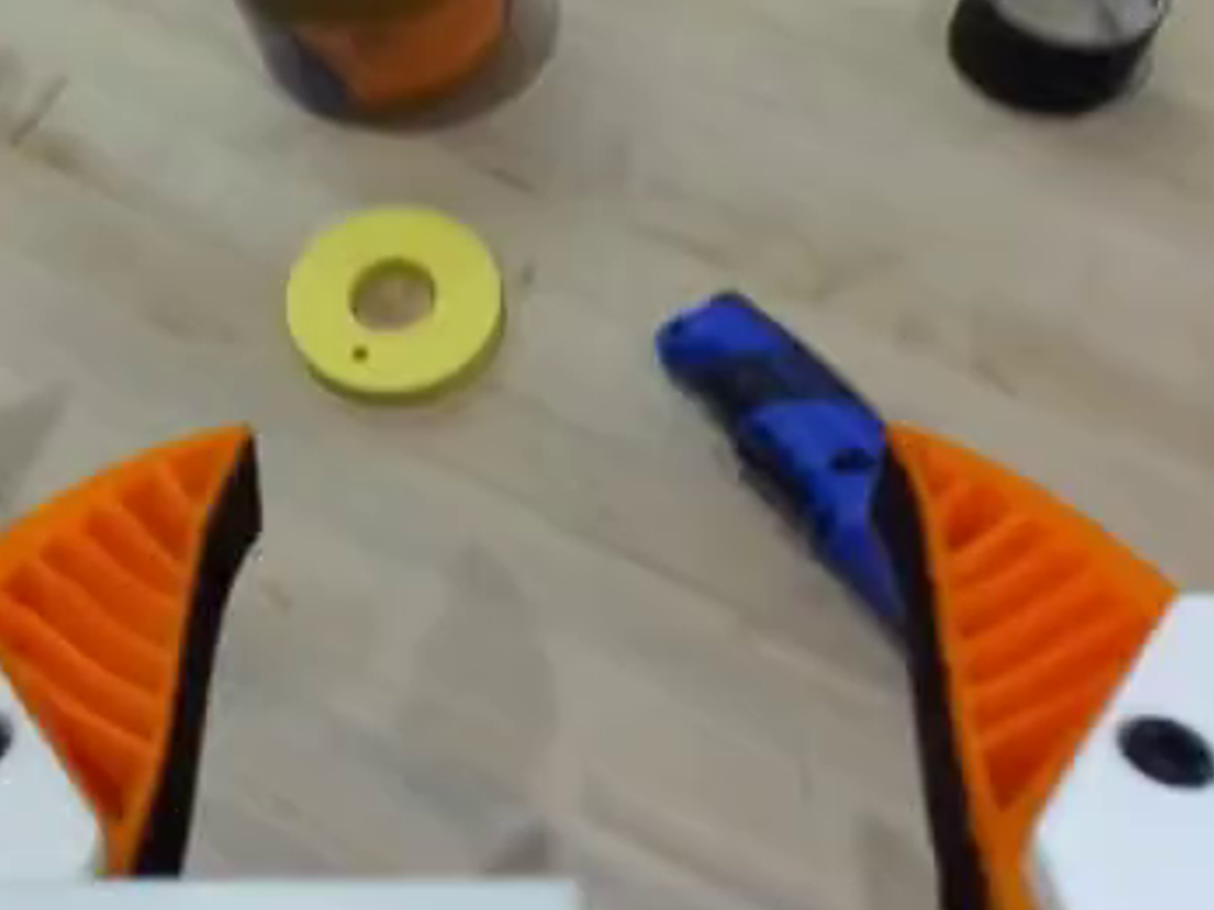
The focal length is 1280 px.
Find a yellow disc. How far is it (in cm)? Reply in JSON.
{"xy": [411, 358], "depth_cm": 51.4}
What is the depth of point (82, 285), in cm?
55.3
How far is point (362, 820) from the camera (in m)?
0.448
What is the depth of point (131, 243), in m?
0.561
